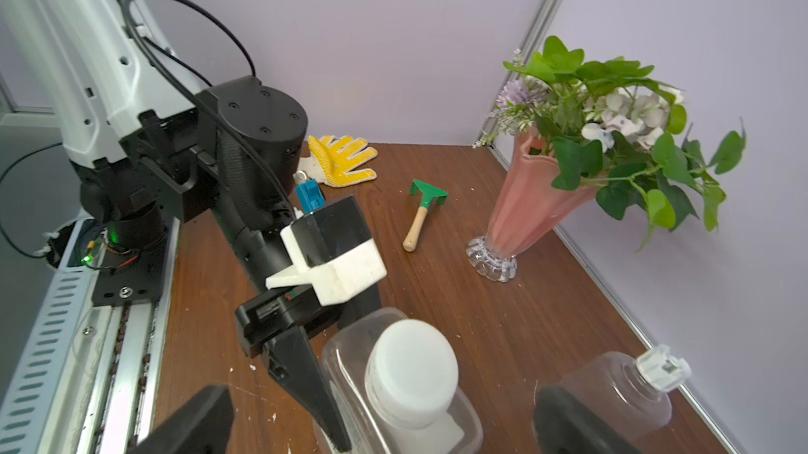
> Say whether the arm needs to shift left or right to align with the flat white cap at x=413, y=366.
right
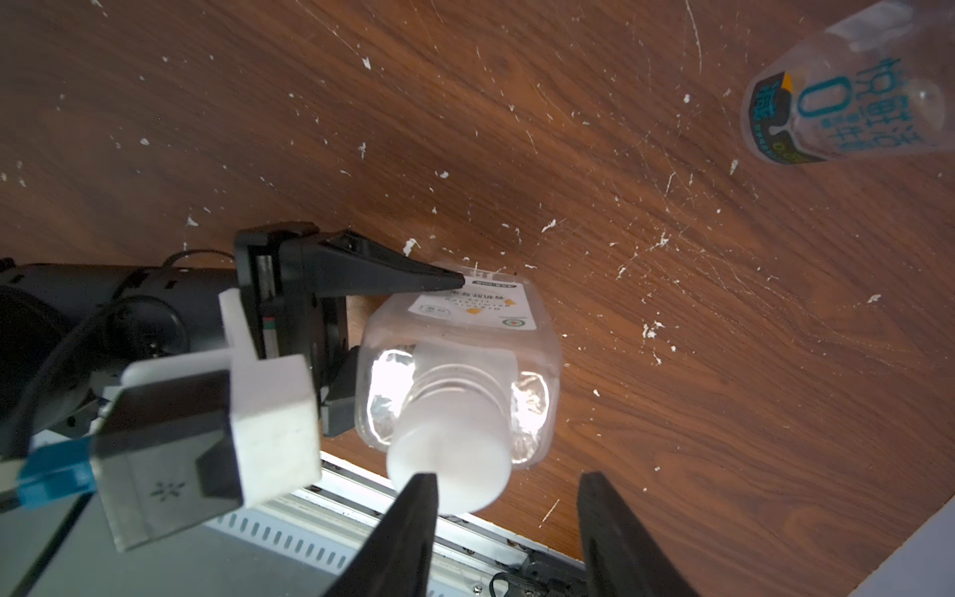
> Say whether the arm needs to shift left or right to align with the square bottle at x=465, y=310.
left
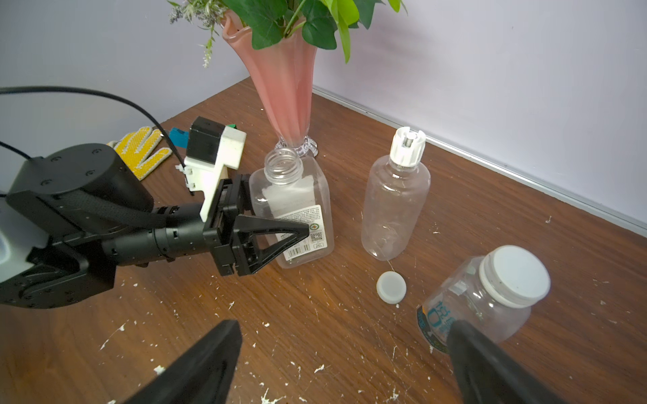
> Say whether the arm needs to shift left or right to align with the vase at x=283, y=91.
left
